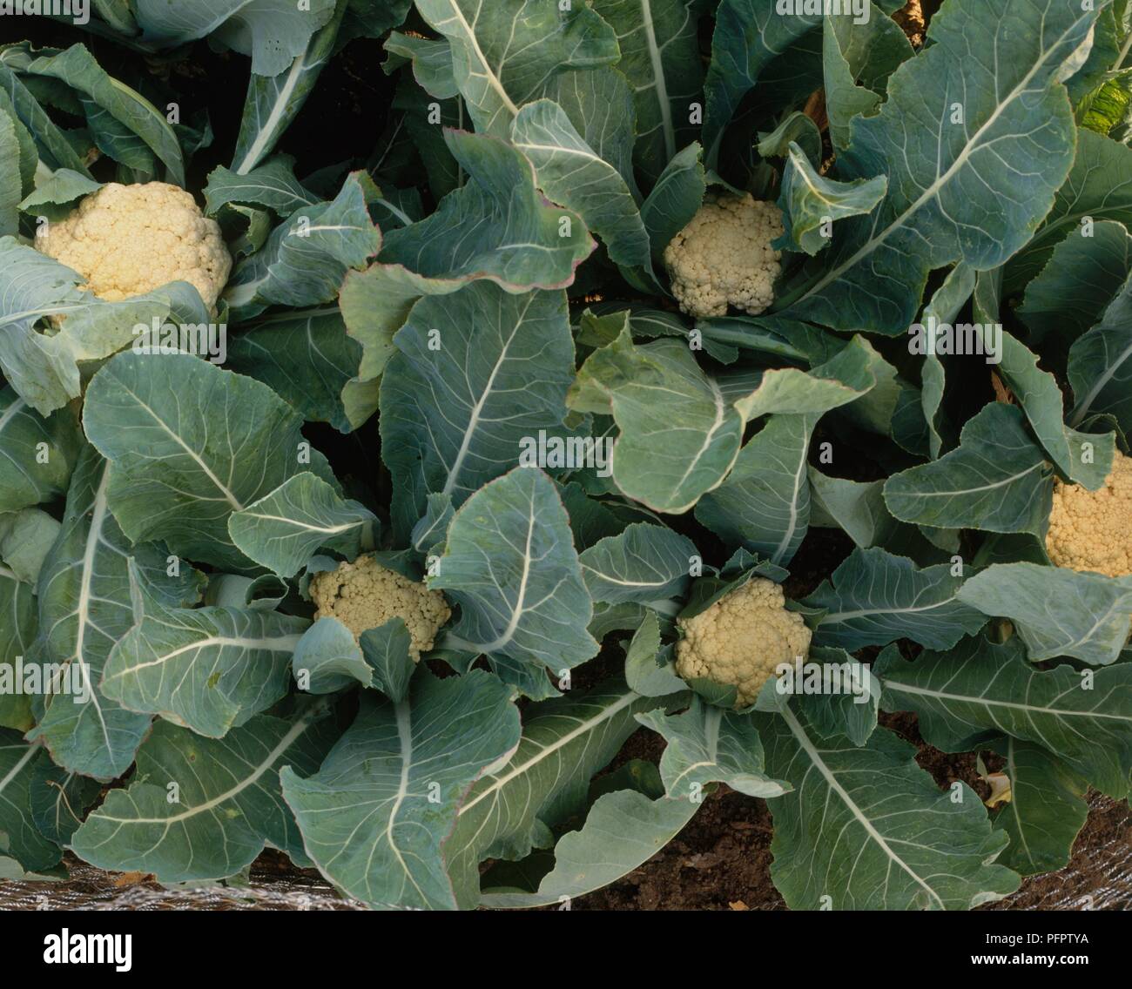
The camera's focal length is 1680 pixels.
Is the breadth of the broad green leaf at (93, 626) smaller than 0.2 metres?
Yes
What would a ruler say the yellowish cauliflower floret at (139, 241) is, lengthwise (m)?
0.16
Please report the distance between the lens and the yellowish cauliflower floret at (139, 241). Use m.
1.40
